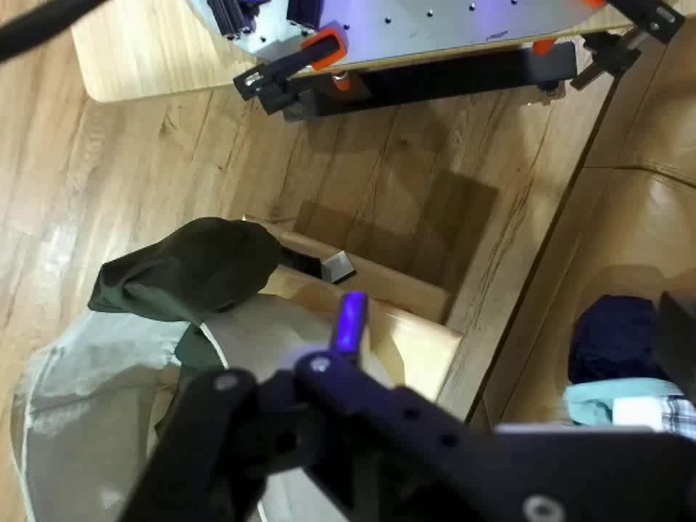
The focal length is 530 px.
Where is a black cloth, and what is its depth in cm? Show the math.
Pixel: (610, 345)
Endpoints: (614, 296), (618, 378)
Size in pixels = √((618 - 614)² + (378 - 296)²) = 82 px
Actual size ≈ 12.9 cm
Depth = focal length · actual size / size in pixels = 530 · 12.9 / 82 = 83.4 cm
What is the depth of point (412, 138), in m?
1.297
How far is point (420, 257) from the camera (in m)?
1.351
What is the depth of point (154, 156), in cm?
116.7
